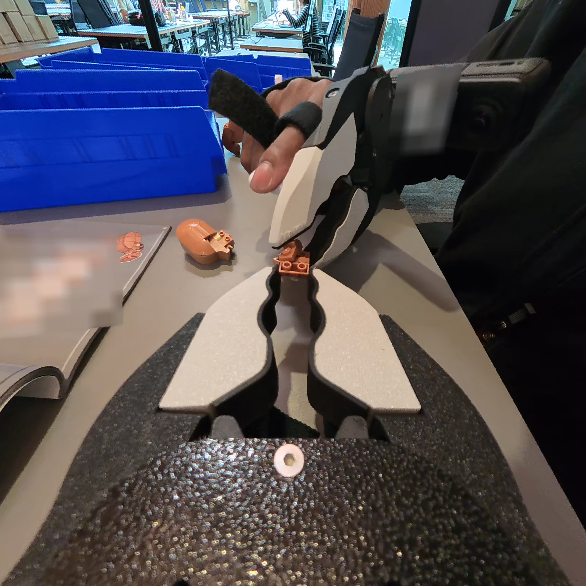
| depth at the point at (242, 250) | 26.9cm. |
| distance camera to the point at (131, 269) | 24.1cm. |
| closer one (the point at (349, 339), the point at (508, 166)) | The point at (349, 339). |
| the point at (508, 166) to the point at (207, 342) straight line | 28.0cm. |
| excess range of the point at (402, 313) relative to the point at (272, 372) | 14.6cm. |
